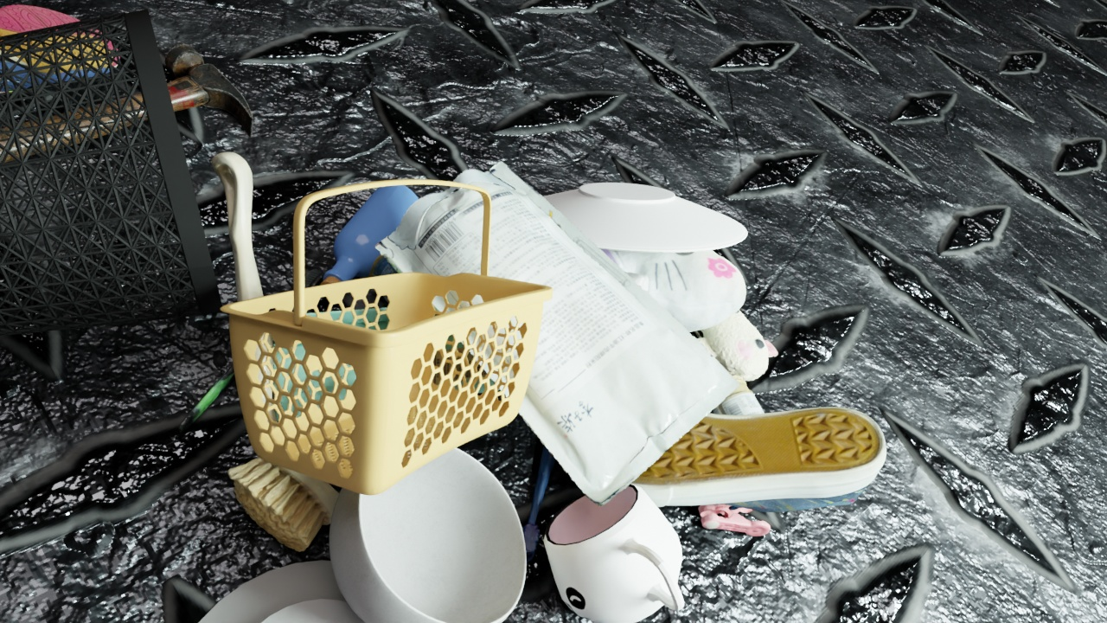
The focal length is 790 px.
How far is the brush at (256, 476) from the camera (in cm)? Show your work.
Edges: (213, 155), (314, 538)
Real size across the line of sight: about 26.4 cm
Size in pixels = sqrt((314 - 213)^2 + (538 - 155)^2) = 396 px
Distance = focal length * real size / size in pixels = 790 * 26.4 / 396 = 52.7 cm
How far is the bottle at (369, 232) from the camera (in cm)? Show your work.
Edges: (396, 186), (337, 281)
Real size across the line of sight: about 9.9 cm
Size in pixels = sqrt((396 - 337)^2 + (281 - 186)^2) = 112 px
Distance = focal length * real size / size in pixels = 790 * 9.9 / 112 = 69.8 cm
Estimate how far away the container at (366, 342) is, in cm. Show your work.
Edges: (221, 308), (543, 306)
Real size across the line of sight: about 20.0 cm
Size in pixels = sqrt((543 - 221)^2 + (308 - 306)^2) = 322 px
Distance = focal length * real size / size in pixels = 790 * 20.0 / 322 = 49.1 cm
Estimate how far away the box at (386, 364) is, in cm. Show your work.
Edges: (247, 365), (527, 365)
Real size across the line of sight: about 21.7 cm
Size in pixels = 527 - 247 = 280 px
Distance = focal length * real size / size in pixels = 790 * 21.7 / 280 = 61.2 cm
